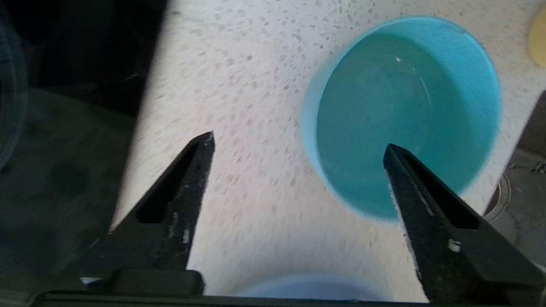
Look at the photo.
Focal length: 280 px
> how far between the bowl at (405, 115) and the spot at pixel (303, 31)
In centimetres, please. Round it.
~9 cm.
> Let me know the depth of the bowl at (405, 115). In centimetres, please. Round it.
~20 cm.
> Need depth of the spot at pixel (234, 122) from the camera. In centimetres, please. Round it.
~18 cm.
> Based on this photo, what's the distance between the spot at pixel (128, 144) and the spot at pixel (36, 183)? In centimetres, please. Round it.
~5 cm.
> Find the depth of the spot at pixel (412, 58). In centimetres, please. Round it.
~19 cm.
> Let me know whether the spot at pixel (128, 144) is farther from the camera than 9 cm. Reply YES or NO.
YES.
> How far into the scene is the spot at pixel (440, 55), counting from the camera? In centimetres, please. Round it.
~18 cm.
